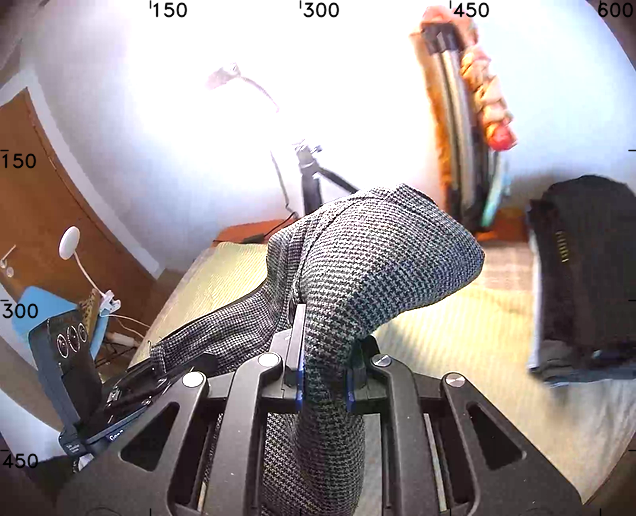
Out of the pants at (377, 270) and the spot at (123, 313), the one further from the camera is the spot at (123, 313).
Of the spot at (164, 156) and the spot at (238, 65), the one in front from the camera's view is the spot at (238, 65).
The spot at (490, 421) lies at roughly 44 millimeters from the camera.
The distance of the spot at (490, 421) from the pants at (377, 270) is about 65 millimeters.
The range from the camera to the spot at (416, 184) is 364 millimeters.
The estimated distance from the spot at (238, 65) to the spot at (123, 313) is 1582 millimeters.
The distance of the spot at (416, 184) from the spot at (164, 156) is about 659 millimeters.
